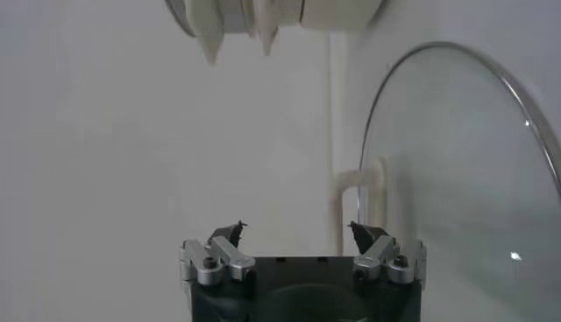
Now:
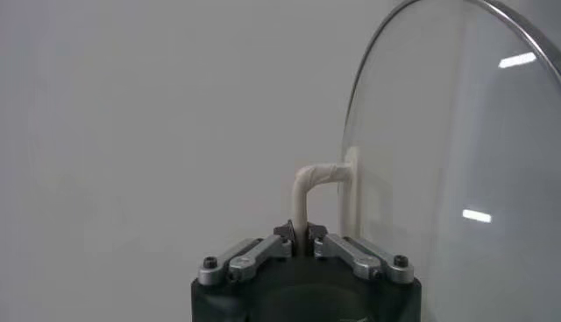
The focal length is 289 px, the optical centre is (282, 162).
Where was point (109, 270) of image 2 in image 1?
out of view
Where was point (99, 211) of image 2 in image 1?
out of view
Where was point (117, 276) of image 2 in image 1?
out of view
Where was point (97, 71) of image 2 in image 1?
out of view
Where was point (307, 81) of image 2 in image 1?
[189, 116]
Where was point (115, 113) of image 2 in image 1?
out of view
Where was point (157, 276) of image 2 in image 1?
out of view
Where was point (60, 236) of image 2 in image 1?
out of view
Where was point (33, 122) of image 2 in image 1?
out of view
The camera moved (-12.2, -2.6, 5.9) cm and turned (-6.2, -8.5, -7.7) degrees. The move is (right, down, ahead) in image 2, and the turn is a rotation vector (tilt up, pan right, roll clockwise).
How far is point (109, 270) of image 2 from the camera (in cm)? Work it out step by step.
Same point in image 1: out of view, so can't triangulate
Estimated depth ≈ 49.7 cm
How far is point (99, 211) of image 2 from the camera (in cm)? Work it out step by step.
Same point in image 1: out of view, so can't triangulate
Estimated depth ≈ 49.1 cm
